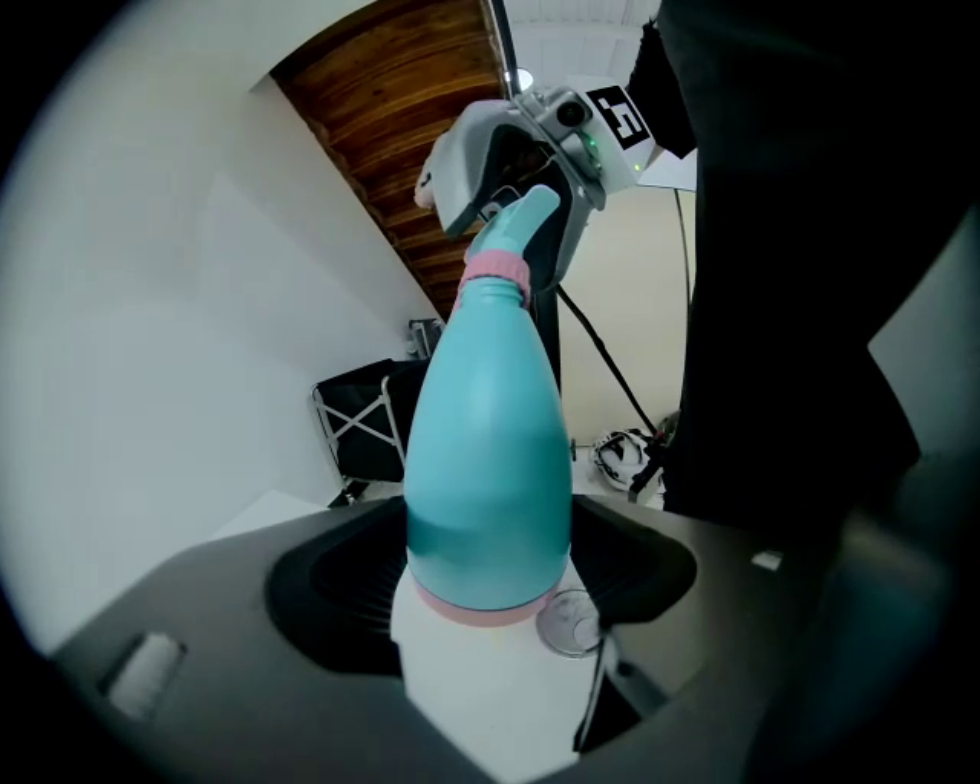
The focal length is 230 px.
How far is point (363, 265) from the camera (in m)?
1.514
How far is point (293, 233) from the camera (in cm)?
89.1
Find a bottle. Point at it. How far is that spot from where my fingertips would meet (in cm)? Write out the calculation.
Where the fingertips would meet: pixel (504, 490), depth ≈ 11.0 cm
Bottle: pixel (487, 464), depth ≈ 6.4 cm
Forward = object depth − fingertip depth = 6.4 − 11.0 = -4.6 cm
Right of the fingertips ≈ -0.8 cm
Down from the fingertips ≈ -3.0 cm
Straight-line distance = √(forward² + right² + down²) = √((-4.6)² + (-0.8)² + (-3.0)²) = 5.5 cm
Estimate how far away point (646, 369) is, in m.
1.322
